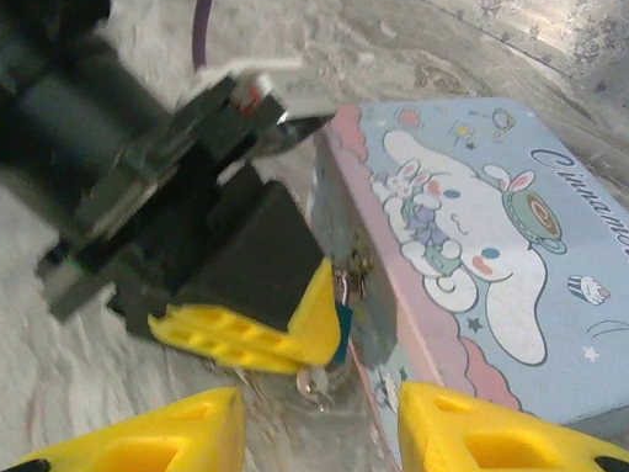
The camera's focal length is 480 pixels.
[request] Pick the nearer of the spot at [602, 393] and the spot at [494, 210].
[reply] The spot at [602, 393]
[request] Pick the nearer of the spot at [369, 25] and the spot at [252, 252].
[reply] The spot at [252, 252]
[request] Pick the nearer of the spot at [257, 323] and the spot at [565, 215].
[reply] The spot at [257, 323]
